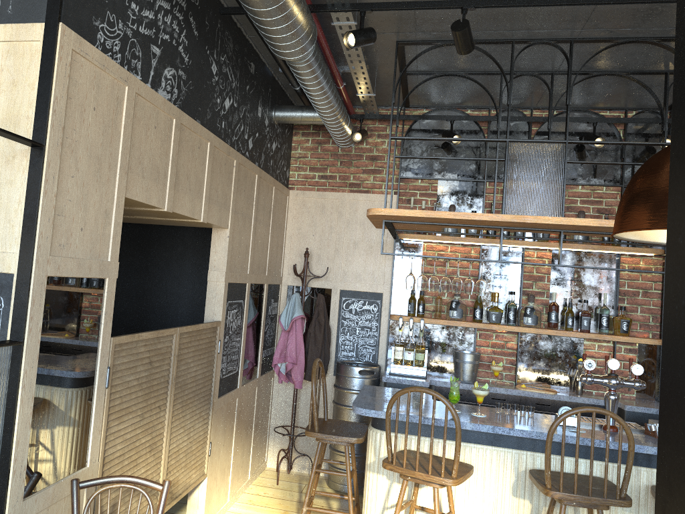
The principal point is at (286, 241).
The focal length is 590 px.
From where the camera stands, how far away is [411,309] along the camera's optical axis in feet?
16.5

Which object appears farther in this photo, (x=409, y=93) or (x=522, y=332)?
(x=522, y=332)

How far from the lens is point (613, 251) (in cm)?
472

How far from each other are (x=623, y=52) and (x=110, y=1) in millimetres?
3206

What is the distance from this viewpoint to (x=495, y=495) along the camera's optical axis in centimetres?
339

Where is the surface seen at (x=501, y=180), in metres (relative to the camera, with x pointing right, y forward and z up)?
(1.84, 5.06, 0.53)

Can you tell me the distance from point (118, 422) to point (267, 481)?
8.77 feet

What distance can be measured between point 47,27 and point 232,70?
1.87m

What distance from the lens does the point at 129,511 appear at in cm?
218

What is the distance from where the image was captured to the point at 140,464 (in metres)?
2.88

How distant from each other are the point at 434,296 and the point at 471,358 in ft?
2.04

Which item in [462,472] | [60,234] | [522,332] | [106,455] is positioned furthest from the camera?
[522,332]

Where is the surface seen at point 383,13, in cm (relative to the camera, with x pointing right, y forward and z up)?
(57, 351, 136)

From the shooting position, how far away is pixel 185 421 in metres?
3.40

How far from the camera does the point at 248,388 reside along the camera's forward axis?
4.58 meters

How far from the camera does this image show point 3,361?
1.93 meters

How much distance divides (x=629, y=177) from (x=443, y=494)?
308 cm

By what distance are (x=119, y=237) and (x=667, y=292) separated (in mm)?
2359

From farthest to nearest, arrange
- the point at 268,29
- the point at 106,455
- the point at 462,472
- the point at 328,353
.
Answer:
1. the point at 328,353
2. the point at 462,472
3. the point at 268,29
4. the point at 106,455

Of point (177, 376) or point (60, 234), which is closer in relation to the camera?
point (60, 234)

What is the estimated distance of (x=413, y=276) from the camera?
3762 mm

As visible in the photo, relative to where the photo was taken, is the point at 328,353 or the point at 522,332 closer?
the point at 522,332

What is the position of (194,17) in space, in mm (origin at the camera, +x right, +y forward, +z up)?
(-496, 3176, 1207)
